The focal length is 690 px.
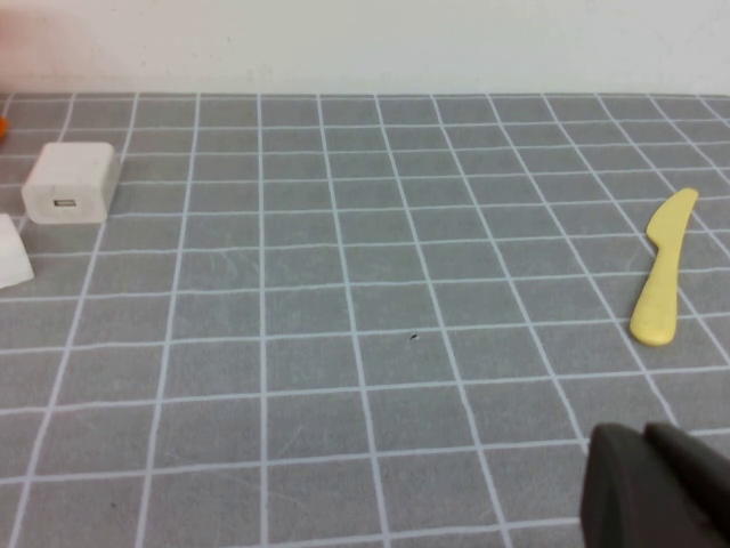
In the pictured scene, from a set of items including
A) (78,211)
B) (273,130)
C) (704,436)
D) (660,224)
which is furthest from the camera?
(273,130)

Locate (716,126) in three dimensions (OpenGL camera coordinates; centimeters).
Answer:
(30.8, 14.2, -60.7)

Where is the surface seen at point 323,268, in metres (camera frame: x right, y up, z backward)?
(-0.024, 0.012, -0.421)

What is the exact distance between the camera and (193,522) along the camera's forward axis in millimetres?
290

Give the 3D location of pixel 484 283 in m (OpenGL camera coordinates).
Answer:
(0.074, 0.003, -0.421)

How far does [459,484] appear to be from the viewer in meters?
0.31

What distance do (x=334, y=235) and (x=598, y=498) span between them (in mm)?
350

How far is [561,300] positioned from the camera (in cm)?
41.5

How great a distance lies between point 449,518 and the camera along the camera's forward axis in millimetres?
300

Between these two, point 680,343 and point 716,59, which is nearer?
point 680,343

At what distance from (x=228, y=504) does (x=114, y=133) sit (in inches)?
13.36

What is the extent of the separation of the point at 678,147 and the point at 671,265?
174 mm

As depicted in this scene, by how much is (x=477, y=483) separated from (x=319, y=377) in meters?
0.09

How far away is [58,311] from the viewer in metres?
0.38

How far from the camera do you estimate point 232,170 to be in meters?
0.50

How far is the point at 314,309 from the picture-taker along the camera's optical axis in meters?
0.39

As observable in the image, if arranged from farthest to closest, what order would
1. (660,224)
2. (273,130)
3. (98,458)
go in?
(273,130) > (660,224) > (98,458)

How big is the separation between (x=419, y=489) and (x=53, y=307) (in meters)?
0.22

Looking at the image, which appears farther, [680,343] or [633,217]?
[633,217]

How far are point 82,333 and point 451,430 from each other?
0.20 metres

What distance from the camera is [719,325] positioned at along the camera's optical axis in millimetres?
411

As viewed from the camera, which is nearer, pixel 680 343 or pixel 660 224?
pixel 680 343

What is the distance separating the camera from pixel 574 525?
0.30m
